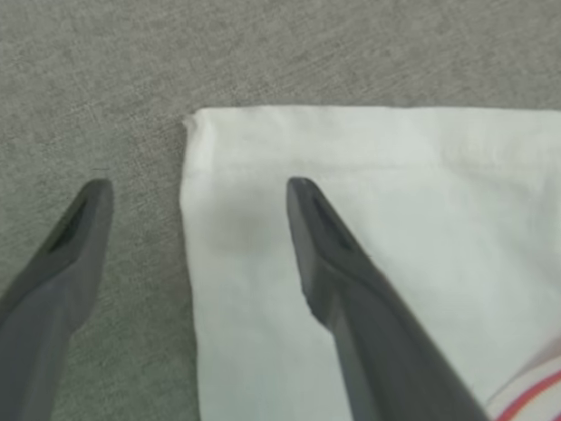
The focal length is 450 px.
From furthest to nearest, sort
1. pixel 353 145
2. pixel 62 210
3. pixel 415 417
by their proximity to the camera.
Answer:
pixel 353 145 > pixel 62 210 > pixel 415 417

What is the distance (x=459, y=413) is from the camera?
6.5 cm

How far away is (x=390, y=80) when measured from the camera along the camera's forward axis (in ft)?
0.45

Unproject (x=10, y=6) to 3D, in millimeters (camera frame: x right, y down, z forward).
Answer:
(-79, -60, 112)

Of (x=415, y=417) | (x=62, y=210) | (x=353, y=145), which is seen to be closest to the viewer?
(x=415, y=417)

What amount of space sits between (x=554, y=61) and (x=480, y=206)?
2.12 inches

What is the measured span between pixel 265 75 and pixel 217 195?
0.125 ft

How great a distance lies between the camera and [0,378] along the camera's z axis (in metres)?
0.06

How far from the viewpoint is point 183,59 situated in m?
0.12

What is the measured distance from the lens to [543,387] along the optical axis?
150mm

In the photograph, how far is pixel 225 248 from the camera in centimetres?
12.5

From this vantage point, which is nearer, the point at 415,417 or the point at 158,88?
the point at 415,417

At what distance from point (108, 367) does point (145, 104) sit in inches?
2.90

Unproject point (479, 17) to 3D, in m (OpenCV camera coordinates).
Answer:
(0.062, -0.061, 0.147)

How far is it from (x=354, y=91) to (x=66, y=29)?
8.7cm

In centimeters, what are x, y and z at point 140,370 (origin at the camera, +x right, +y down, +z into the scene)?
(-3.8, 4.4, 12.0)

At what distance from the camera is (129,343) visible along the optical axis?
0.12 metres

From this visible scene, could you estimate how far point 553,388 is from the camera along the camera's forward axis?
15.1 cm

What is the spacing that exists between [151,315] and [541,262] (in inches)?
4.52

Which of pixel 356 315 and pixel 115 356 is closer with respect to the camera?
pixel 356 315

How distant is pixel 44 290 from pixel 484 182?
0.12 meters

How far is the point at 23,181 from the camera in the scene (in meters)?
0.11

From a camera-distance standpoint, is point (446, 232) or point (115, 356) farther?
point (446, 232)
